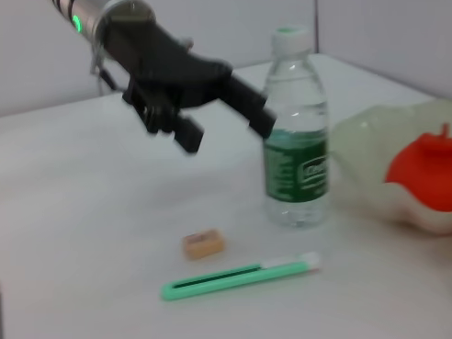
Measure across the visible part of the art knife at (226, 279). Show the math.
True size ≈ 12.9 cm
Endpoints: (161, 293), (319, 260)
Size in the image = √((319 - 161)² + (293 - 260)²) = 161 px
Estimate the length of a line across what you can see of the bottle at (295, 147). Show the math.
True size ≈ 17.8 cm
Endpoints: (295, 28), (295, 226)
Size in the image = 226 - 28 = 198 px
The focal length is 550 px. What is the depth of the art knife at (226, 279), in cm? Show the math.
Depth = focal length · true size / size in the image = 550 · 12.9 / 161 = 44.1 cm
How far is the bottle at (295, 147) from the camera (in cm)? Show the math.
Depth = focal length · true size / size in the image = 550 · 17.8 / 198 = 49.4 cm
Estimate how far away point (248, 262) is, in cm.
46.6
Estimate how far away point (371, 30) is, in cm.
89.4
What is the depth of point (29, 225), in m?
0.552
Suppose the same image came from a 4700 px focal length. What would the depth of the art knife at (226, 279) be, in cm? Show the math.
Depth = focal length · true size / size in the image = 4700 · 12.9 / 161 = 376.6 cm
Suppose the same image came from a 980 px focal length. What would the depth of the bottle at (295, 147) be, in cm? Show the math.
Depth = focal length · true size / size in the image = 980 · 17.8 / 198 = 88.1 cm
